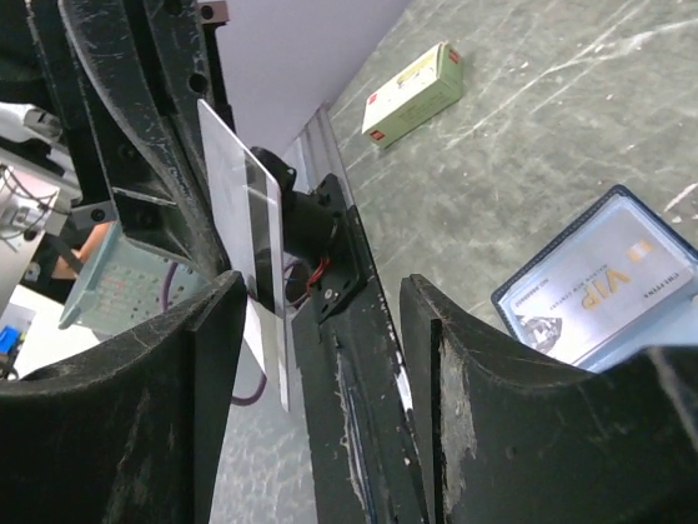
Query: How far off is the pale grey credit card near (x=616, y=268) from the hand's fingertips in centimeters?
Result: approximately 18.0 centimetres
